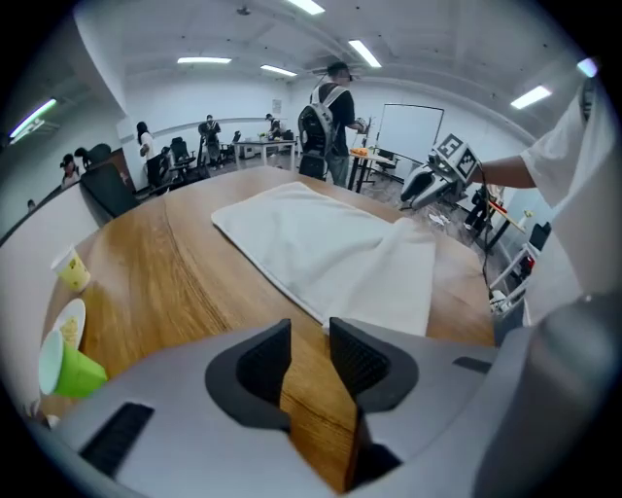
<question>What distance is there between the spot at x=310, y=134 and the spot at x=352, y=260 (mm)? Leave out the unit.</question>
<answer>1417</answer>
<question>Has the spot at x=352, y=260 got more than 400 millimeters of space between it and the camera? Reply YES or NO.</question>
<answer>NO</answer>
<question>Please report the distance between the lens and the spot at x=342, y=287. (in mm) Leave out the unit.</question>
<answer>194</answer>
